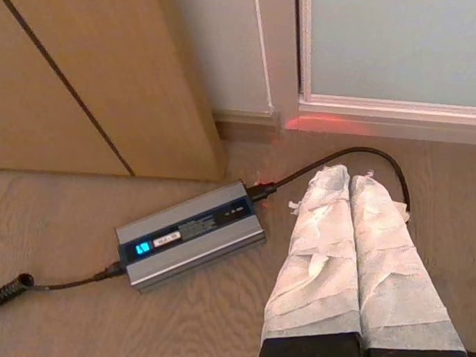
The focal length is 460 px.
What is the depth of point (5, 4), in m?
0.452
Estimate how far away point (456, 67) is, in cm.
67.7
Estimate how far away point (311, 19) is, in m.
0.625
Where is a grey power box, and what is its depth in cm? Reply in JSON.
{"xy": [206, 229], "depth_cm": 69.9}
